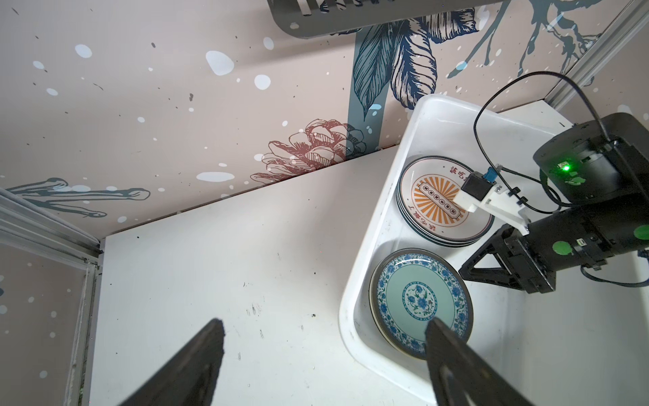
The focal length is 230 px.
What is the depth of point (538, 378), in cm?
32.8
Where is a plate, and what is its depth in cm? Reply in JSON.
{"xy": [431, 181], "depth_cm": 46.9}
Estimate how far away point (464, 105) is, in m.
0.40
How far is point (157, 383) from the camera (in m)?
0.06
